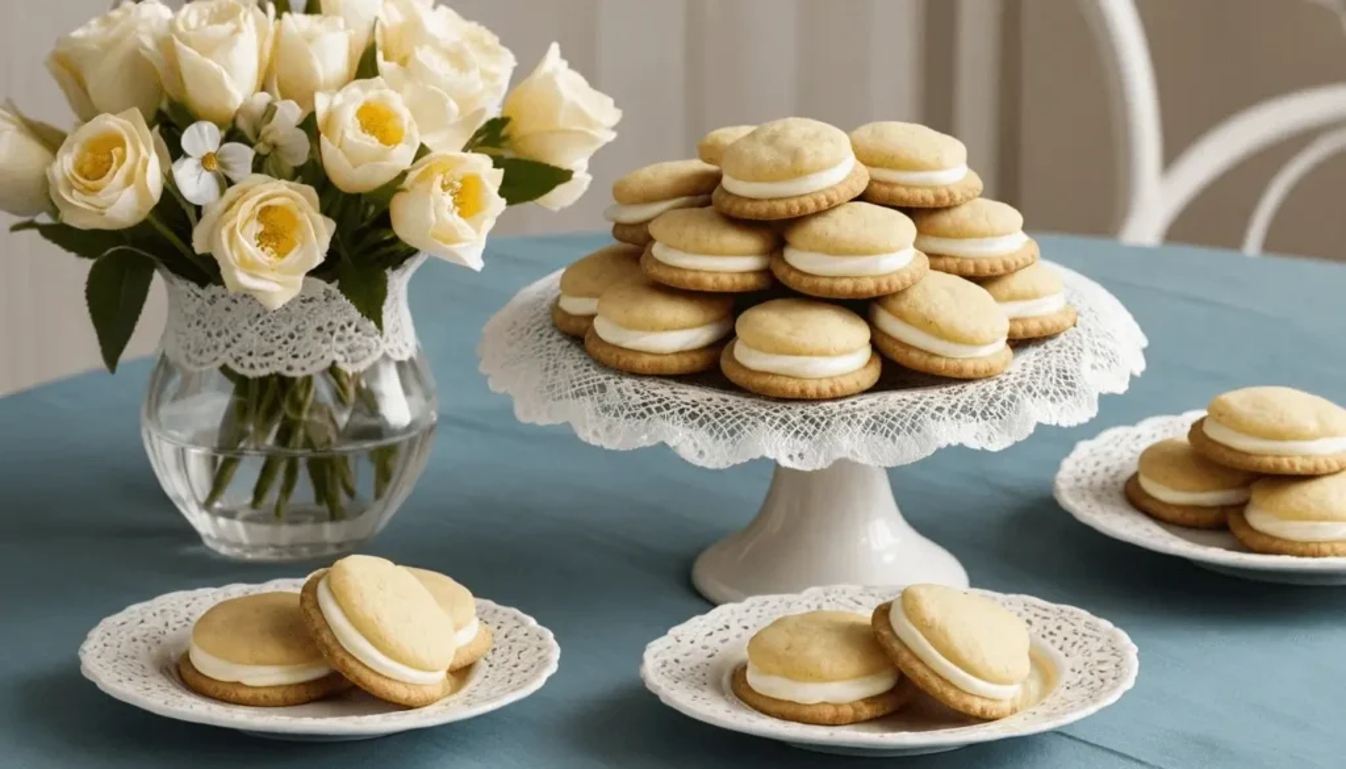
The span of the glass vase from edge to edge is 113 mm.
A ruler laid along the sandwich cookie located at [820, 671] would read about 62 mm.
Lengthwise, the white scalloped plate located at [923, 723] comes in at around 174 mm.
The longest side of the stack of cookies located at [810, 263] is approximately 187 mm.
